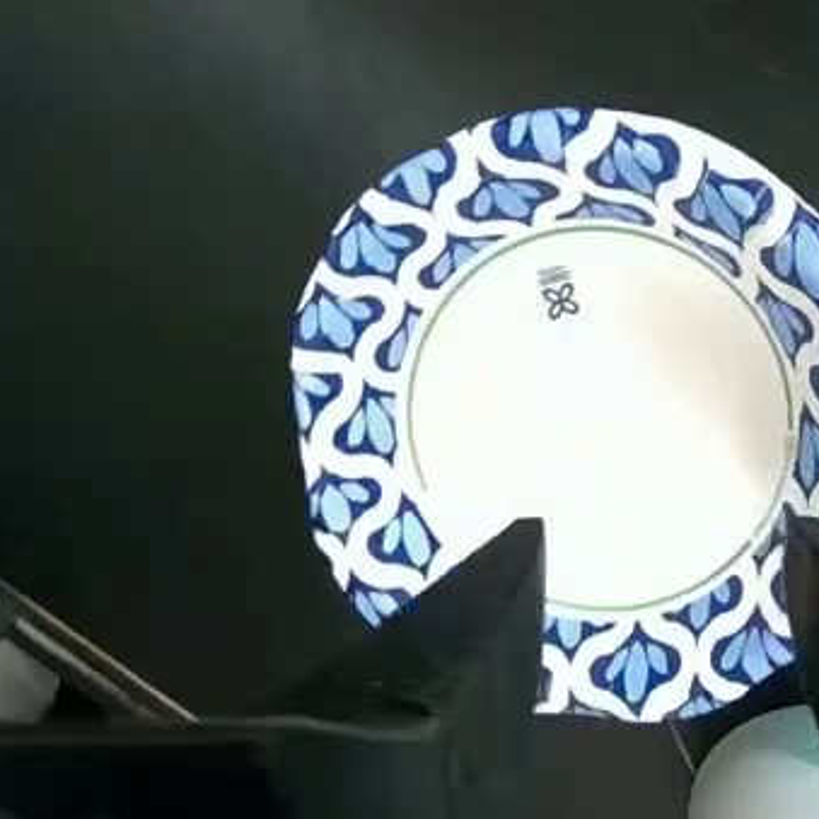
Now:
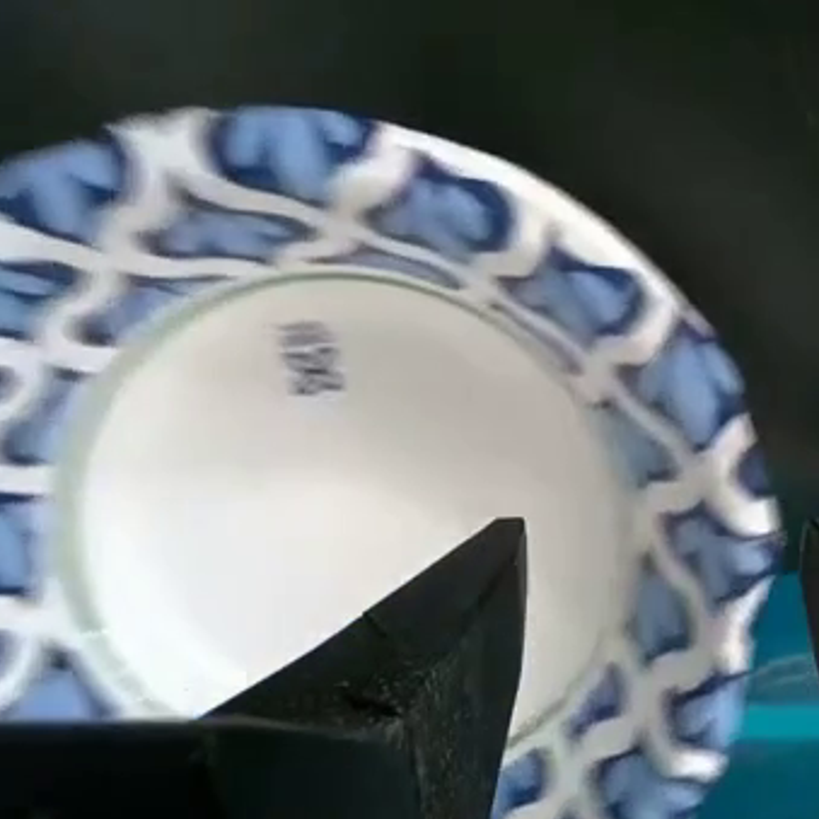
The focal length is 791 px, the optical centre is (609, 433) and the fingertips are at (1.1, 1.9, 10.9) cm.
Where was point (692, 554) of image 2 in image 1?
out of view
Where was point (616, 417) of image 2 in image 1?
[770, 302]
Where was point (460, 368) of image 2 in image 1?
[658, 288]
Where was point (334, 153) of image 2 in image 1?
[566, 130]
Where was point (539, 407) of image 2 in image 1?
[719, 309]
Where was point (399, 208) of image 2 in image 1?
[607, 159]
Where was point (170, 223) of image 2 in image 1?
[473, 192]
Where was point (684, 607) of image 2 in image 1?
out of view
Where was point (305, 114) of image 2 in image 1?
[549, 109]
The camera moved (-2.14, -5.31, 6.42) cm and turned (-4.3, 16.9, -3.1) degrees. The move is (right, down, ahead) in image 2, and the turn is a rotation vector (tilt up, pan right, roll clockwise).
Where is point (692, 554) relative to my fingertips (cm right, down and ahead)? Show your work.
Same point in image 1: out of view, so can't triangulate
Estimated depth ≈ 17.0 cm
Right of the camera = (x - centre x) × depth / focal length = (692 - 609) × 17.0 / 791 = 1.8 cm
Down from the camera = (y - centre y) × depth / focal length = (554 - 433) × 17.0 / 791 = 2.6 cm
Offset = (right, down, depth) - fingertips = (1.8, 2.6, 17.0) - (1.1, 1.9, 10.9) = (0.7, 0.7, 6.1) cm
Would the fingertips close on that exact spot? no
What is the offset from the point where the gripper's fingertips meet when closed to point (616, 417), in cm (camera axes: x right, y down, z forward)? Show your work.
Same point in image 1: (770, 302)
Lens distortion: small
Corrected for the turn = (770, 302) rotated by (4.3, -16.9, 3.1) degrees = (543, 245)
Parallax in y = 245 - 417 = -172 px
Pixels from centre = 245 - 433 = -188 px
Depth = (focal length × move down - pixels from centre × move ahead) / parallax = (791 × (-5.31) - (-188) × 6.42) / (-172) = (-4200.21 - (-1206.96)) / (-172) = -2993.25 / (-172) = 17.4 cm
Right of the camera = (x - centre x) × depth / focal length = (616 - 609) × 17.4 / 791 = 0.2 cm
Down from the camera = (y - centre y) × depth / focal length = (417 - 433) × 17.4 / 791 = -0.4 cm
Offset = (right, down, depth) - fingertips = (0.2, -0.4, 17.4) - (1.1, 1.9, 10.9) = (-0.9, -2.3, 6.5) cm
Would the fingertips close on that exact spot? no
